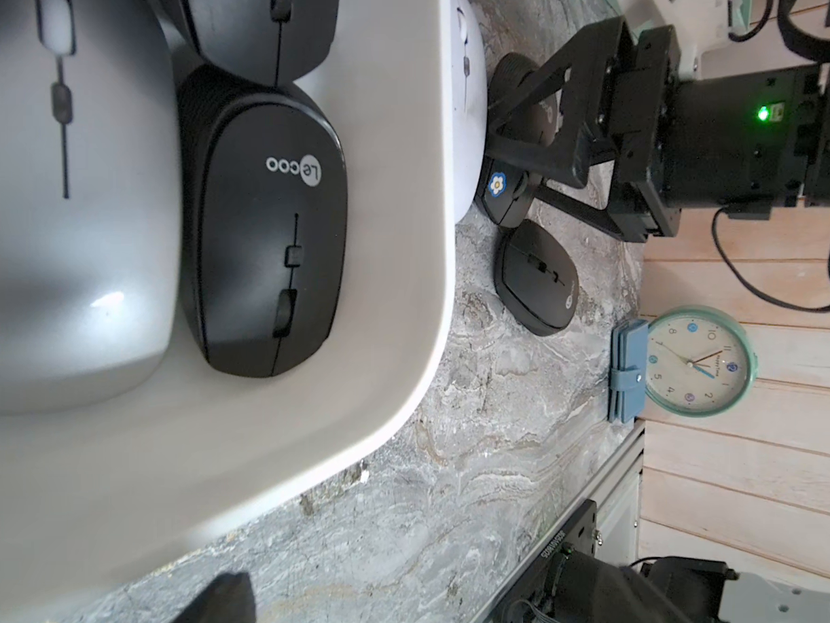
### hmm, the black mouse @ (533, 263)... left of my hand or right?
right

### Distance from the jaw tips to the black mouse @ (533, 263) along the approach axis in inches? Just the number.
8.8

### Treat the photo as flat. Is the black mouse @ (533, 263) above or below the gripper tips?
above

